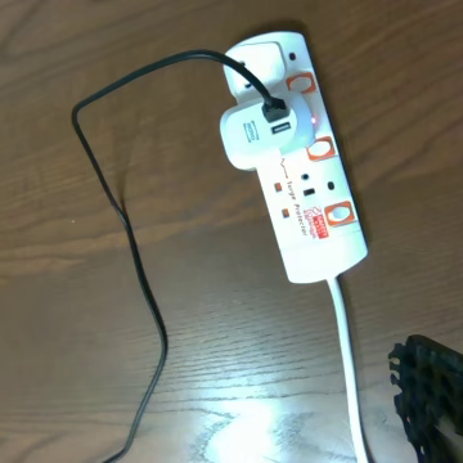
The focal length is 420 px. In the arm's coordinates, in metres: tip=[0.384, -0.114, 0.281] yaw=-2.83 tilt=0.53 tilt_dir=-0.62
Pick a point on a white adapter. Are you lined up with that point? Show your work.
White adapter: at (293, 158)
Where the gripper would land: (283, 265)
Offset right in the picture: about 0.010 m
Offset up in the picture: about 0.089 m
Picture right, in the arm's axes = (cos(yaw), sin(yaw)) = (cos(-2.83), sin(-2.83)) = (-0.952, -0.307)
Picture up, in the arm's axes = (-sin(yaw), cos(yaw)) = (0.307, -0.952)
Move = offset right * picture right + offset up * picture up = 0.010 * (-0.952, -0.307) + 0.089 * (0.307, -0.952) = (0.018, -0.088) m
Target = tip + move = (0.384, -0.114) + (0.018, -0.088) = (0.402, -0.202) m
Distance to move = sqrt(0.018^2 + (-0.088)^2) = 0.090 m
Lined up (within 0.02 m)? 0.090 >= 0.02, so no
